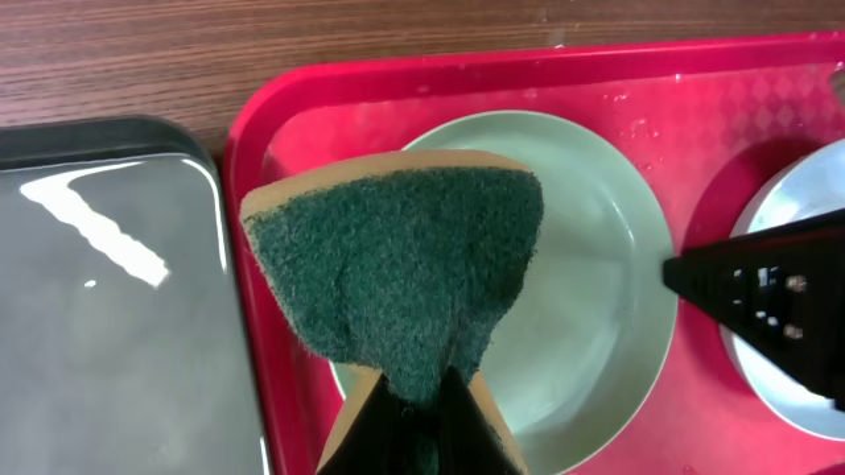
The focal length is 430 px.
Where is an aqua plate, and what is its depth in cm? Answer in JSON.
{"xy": [594, 290], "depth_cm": 24.0}
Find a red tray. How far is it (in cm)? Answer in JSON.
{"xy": [794, 93], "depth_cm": 26.4}
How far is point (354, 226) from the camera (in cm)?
7.6
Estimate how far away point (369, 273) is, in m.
0.078
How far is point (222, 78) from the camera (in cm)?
19.5
